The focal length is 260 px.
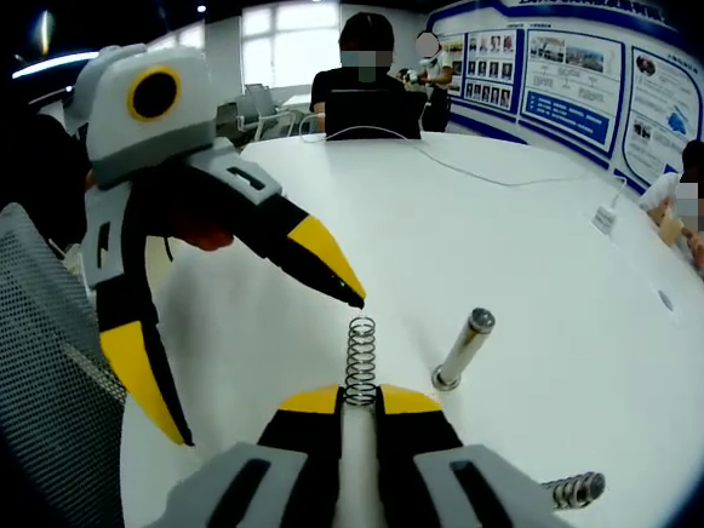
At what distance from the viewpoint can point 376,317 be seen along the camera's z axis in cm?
16.4

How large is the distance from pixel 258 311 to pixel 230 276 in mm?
50

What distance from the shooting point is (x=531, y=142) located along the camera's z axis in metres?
1.944

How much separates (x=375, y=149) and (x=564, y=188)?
412mm

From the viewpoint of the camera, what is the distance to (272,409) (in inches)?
4.56

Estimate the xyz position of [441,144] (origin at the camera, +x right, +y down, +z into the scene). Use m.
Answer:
(0.206, -0.278, 0.521)

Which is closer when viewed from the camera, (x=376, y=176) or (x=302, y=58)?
(x=376, y=176)

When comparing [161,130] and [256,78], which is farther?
[256,78]

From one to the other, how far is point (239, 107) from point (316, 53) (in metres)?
1.596

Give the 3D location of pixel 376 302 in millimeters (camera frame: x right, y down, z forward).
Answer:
(17, 26, 175)

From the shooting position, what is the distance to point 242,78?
3.141 m

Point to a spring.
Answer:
[360,356]

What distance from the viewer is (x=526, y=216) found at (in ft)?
0.894

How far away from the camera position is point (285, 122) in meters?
2.184

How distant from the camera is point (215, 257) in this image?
21.6 cm

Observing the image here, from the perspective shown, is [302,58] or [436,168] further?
[302,58]

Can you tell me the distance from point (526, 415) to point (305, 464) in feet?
0.421

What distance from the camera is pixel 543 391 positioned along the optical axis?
110 mm
